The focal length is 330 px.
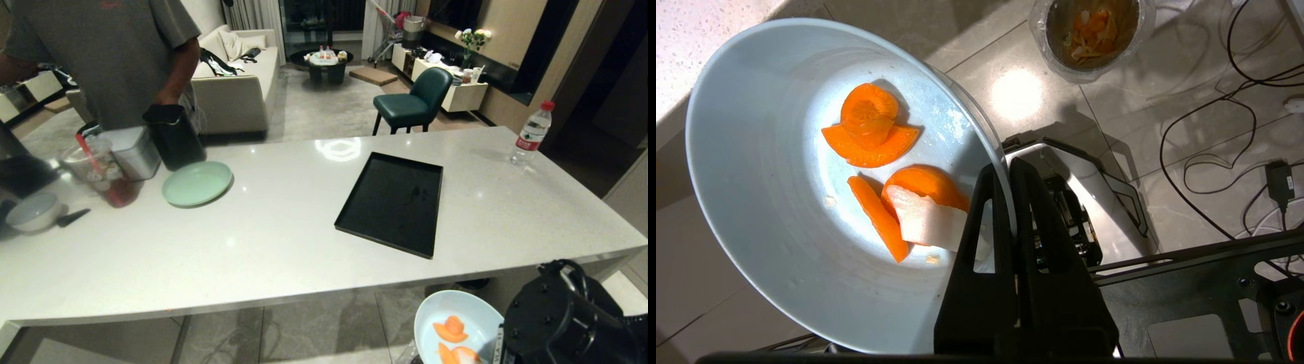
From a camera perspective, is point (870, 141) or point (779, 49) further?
point (870, 141)

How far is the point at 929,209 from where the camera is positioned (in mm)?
132

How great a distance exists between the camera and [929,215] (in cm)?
13.2

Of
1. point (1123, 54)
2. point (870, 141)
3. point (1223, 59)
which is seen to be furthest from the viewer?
point (1223, 59)

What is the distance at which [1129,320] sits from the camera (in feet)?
0.897

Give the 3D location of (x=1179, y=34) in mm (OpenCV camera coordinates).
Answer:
(559, -420, 910)

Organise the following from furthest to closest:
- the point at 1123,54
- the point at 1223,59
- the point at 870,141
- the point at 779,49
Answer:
the point at 1223,59 → the point at 1123,54 → the point at 870,141 → the point at 779,49

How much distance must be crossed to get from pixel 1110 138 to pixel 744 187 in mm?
1057

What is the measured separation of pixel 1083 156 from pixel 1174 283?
64.2 centimetres

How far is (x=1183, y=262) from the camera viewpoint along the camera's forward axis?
0.253m

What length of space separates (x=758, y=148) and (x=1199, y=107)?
3.715 ft

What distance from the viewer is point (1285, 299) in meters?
0.223

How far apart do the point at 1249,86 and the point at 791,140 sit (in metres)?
1.183

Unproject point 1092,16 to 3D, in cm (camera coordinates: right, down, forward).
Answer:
(30.3, -45.8, 88.4)

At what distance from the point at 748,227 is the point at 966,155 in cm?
9.0

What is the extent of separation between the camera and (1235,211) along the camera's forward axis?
41.76 inches

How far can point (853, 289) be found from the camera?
14.4 cm

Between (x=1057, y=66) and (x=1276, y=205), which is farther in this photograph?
(x=1276, y=205)

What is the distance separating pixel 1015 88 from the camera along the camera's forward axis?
1.058 meters

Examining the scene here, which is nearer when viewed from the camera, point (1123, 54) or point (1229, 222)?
point (1123, 54)

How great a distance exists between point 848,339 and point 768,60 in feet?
0.351

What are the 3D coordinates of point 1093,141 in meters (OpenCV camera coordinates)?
(0.364, -0.136, 1.058)

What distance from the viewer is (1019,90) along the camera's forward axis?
1.057 metres
